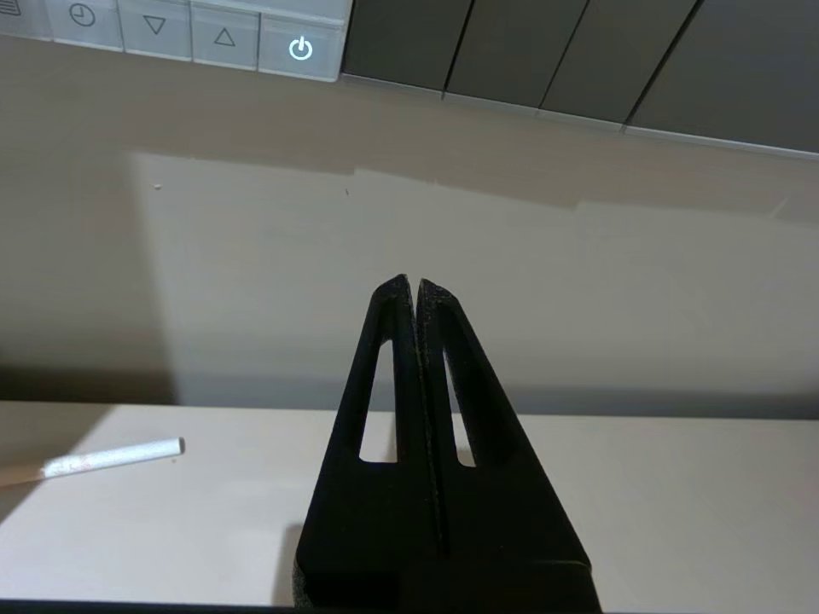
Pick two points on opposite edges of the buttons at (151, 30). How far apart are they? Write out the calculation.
Real size: about 1.7 cm
Edges: (120, 30), (189, 30)
Apparent size = 189 - 120 = 69 px
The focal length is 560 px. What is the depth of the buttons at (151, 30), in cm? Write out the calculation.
Distance from the camera = focal length * real size / apparent size = 560 * 1.7 / 69 = 13.8 cm
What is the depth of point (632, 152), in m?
0.202
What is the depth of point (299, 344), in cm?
28.6
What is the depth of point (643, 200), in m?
0.223
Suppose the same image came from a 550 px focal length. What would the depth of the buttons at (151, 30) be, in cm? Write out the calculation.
Distance from the camera = focal length * real size / apparent size = 550 * 1.7 / 69 = 13.6 cm
